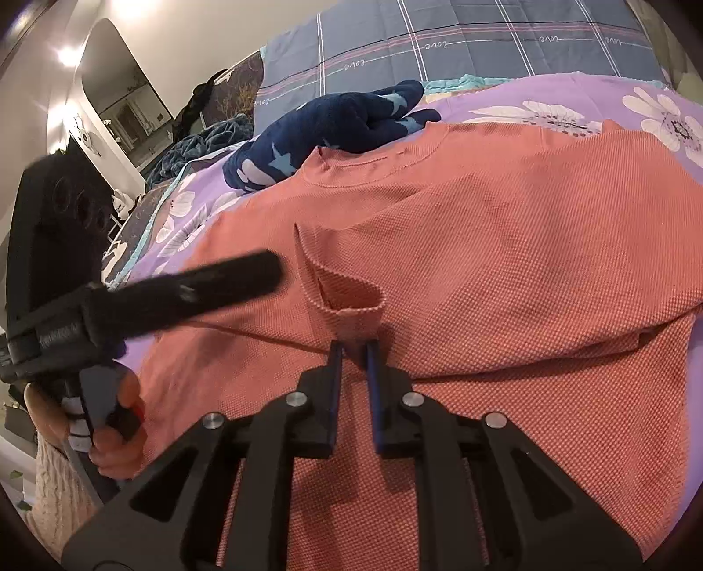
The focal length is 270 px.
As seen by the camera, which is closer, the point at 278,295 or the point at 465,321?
the point at 465,321

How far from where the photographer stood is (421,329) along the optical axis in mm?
117

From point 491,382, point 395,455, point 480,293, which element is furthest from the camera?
point 480,293

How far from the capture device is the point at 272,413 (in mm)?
71

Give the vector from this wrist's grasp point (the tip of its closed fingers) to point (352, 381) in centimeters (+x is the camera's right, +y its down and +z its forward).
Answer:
(-0.1, 1.0, -1.2)

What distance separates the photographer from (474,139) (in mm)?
176

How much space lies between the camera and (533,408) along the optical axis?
0.072m

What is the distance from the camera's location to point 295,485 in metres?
0.090

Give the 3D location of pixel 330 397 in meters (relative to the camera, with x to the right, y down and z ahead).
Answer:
(-0.007, 0.039, 0.084)

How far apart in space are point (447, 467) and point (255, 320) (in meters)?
0.145

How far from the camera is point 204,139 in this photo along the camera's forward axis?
3.033ft

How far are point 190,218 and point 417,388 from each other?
0.637 m

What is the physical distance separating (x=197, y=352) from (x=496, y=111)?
0.378m

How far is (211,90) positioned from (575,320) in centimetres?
149.5

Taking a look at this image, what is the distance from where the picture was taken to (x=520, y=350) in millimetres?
88

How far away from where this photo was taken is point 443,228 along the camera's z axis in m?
0.139

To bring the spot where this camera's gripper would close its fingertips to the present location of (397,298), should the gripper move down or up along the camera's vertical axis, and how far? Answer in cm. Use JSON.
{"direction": "up", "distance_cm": 2.7}

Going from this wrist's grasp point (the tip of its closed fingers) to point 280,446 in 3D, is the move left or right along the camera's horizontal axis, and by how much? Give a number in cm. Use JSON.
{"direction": "left", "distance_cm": 1.9}

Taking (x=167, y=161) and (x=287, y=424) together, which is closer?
(x=287, y=424)

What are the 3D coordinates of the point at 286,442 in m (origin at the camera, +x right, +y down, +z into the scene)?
(-0.018, 0.044, 0.062)

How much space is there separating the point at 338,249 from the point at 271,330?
64 millimetres

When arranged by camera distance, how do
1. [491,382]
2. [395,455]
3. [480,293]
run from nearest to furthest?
1. [395,455]
2. [491,382]
3. [480,293]

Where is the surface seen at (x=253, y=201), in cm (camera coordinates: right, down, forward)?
(-11.5, -9.1, 29.1)

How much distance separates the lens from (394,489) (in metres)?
0.077

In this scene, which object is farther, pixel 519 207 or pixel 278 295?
pixel 278 295

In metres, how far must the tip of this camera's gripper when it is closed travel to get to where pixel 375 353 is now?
0.025
